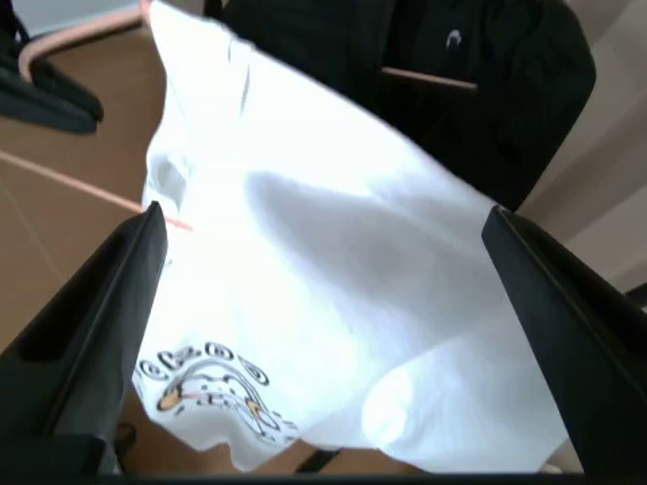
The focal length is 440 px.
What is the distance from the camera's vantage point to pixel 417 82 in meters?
0.525

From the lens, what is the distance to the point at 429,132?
59.7 cm

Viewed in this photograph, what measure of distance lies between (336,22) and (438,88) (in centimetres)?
15.4

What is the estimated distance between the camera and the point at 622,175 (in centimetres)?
72.8

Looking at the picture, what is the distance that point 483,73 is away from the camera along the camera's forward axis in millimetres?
530

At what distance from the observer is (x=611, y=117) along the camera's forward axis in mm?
696

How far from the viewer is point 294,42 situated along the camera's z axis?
0.463 meters

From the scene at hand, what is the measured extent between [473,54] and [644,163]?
0.376m

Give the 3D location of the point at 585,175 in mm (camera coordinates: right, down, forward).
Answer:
(447, -114, 770)

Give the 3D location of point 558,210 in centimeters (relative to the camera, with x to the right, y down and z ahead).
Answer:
(43.9, -6.0, 84.2)

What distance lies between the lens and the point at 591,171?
760mm

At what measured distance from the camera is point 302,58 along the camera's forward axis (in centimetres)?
47.2

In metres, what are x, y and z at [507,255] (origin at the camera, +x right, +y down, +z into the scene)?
(0.057, 0.004, 0.139)

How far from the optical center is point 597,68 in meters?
0.670

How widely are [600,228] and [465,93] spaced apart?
1.429 feet

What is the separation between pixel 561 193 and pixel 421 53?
1.538ft
